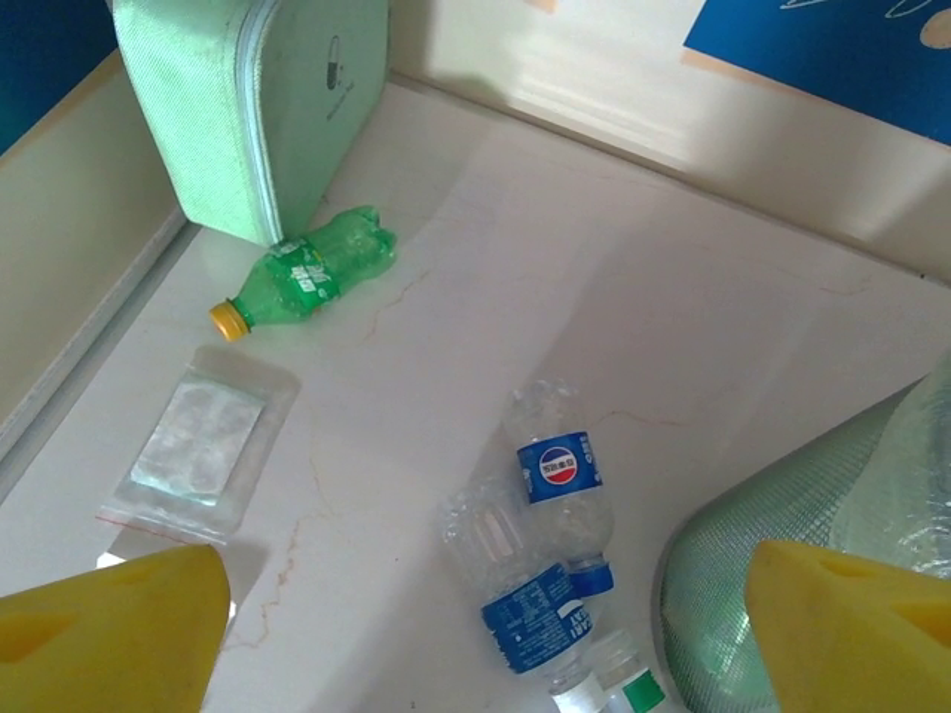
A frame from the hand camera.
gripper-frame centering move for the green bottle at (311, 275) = left 13 centimeters, then down 7 centimeters
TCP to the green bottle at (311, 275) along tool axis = 37 centimeters
